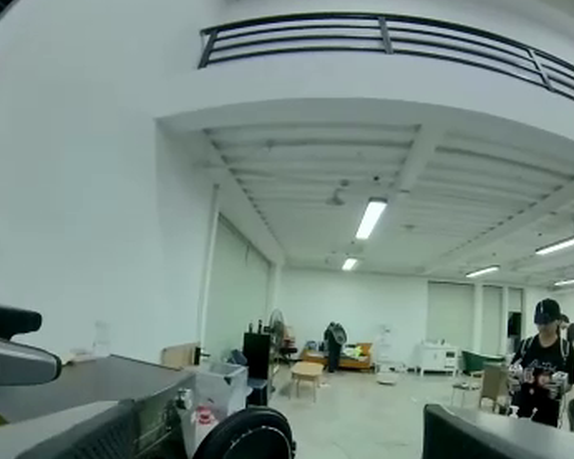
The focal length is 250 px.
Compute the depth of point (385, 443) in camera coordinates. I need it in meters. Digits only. 1.969
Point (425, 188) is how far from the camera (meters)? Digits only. 2.751
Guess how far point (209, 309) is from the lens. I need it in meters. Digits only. 2.866
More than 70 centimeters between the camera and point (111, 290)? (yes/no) yes
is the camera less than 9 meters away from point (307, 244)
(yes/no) yes
